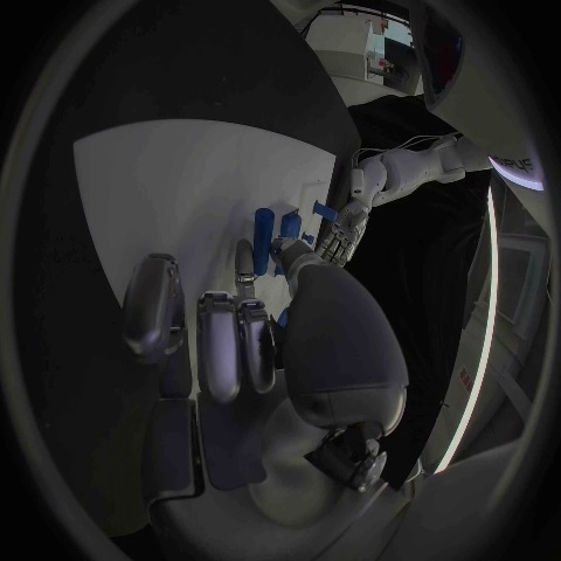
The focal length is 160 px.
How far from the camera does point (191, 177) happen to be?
8.1cm

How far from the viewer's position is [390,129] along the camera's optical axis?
2.621 ft

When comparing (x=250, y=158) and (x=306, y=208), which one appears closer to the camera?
(x=250, y=158)

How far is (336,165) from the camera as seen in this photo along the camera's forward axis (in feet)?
1.046

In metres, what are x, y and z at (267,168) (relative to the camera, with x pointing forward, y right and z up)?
(0.136, -0.009, 0.085)

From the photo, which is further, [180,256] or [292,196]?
[292,196]

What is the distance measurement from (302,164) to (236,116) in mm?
121

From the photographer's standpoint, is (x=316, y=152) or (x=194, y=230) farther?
(x=316, y=152)

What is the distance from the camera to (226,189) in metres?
0.108

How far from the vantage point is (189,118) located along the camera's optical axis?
64 millimetres

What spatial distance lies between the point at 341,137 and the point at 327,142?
10.3 centimetres

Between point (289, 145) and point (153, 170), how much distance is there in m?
0.139

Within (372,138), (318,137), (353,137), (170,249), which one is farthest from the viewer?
(372,138)

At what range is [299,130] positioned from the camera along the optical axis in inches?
6.05

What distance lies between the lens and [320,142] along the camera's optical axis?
20.9 cm

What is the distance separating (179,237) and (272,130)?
11.2 centimetres

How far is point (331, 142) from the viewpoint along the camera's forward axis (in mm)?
245

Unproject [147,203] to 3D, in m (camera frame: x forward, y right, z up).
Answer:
(0.064, -0.070, 0.033)

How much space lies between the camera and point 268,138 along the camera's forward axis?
0.396 ft

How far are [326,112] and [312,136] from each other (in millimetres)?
61

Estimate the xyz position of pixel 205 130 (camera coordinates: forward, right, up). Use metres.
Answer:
(0.074, -0.044, 0.074)

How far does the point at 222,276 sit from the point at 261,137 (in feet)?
0.350

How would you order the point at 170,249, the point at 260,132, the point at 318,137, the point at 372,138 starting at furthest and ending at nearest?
the point at 372,138, the point at 318,137, the point at 260,132, the point at 170,249
